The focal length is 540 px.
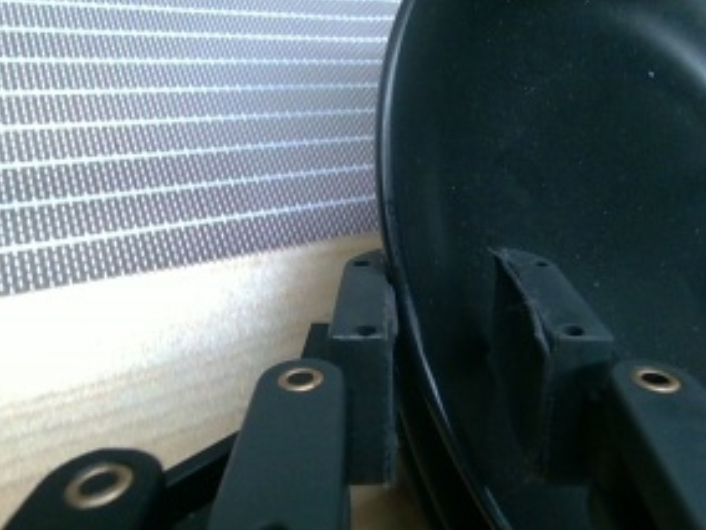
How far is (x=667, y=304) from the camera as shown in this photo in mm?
167

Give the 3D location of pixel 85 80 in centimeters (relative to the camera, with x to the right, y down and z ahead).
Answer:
(-8.0, -5.5, 16.8)

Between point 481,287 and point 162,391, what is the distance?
0.261ft

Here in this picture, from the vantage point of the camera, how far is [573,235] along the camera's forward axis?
16.2 cm

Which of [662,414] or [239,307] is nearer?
[662,414]

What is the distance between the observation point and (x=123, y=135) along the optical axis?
6.42 inches

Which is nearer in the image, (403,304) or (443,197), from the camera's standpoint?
(403,304)

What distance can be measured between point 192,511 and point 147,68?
0.499 feet

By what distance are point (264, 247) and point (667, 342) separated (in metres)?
0.128

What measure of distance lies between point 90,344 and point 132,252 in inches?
1.05

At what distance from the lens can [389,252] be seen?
3.77 inches

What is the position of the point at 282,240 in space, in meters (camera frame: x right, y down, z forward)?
(-0.021, -0.007, 0.163)

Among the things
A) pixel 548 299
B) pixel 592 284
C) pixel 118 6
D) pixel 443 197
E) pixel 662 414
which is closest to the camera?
pixel 662 414

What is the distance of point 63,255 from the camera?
140mm

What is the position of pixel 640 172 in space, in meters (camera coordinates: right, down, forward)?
(0.100, -0.032, 0.180)

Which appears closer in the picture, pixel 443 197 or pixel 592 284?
pixel 443 197

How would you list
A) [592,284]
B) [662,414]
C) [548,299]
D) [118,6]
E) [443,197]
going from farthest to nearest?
1. [118,6]
2. [592,284]
3. [443,197]
4. [548,299]
5. [662,414]

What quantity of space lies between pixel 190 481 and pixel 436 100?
0.110 meters

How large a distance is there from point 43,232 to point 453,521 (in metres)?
0.120

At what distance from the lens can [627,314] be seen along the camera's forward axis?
16.0cm

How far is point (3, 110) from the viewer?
15.5 centimetres

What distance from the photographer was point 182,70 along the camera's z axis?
183mm

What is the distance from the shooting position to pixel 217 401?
0.441ft
